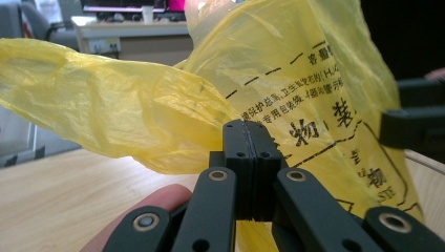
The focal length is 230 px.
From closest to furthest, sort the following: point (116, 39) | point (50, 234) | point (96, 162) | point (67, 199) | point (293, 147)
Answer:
1. point (293, 147)
2. point (50, 234)
3. point (67, 199)
4. point (96, 162)
5. point (116, 39)

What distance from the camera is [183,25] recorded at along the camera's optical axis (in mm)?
1503

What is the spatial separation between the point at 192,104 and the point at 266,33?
0.224 feet

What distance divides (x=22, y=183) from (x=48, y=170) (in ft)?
0.113

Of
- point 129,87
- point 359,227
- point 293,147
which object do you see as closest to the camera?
point 359,227

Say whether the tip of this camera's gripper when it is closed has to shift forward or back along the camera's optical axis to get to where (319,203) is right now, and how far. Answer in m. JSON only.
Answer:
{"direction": "back", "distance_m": 0.053}

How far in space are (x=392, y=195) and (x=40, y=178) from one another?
17.00 inches

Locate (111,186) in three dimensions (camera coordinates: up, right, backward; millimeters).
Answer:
(-90, -162, -334)

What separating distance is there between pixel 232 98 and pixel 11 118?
7.538 ft

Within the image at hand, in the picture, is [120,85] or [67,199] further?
[67,199]

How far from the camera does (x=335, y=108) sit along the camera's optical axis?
5.83 inches

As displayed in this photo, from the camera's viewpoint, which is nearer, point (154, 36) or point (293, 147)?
point (293, 147)

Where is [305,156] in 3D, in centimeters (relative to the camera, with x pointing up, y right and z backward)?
(-1.8, 5.0, -13.3)

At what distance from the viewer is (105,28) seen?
1.290 metres

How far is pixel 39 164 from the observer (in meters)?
0.370

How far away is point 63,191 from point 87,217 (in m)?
0.070

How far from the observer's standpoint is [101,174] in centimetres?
35.6

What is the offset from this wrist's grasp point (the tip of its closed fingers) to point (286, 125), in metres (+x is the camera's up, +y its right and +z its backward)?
(0.007, 0.028, -0.026)

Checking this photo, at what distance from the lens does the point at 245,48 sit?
0.154m

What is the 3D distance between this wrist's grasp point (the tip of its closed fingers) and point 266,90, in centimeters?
4.7

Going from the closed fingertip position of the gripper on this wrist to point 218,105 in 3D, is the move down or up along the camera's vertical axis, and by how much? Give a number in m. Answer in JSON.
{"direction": "up", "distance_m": 0.019}

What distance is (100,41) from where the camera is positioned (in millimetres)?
1302

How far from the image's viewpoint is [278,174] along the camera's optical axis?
72 millimetres

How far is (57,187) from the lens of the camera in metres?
0.328

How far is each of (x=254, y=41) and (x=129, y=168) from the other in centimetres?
30.6

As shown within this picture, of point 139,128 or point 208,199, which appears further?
point 139,128

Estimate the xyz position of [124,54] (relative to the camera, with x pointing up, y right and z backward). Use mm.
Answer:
(444, -602, -1405)
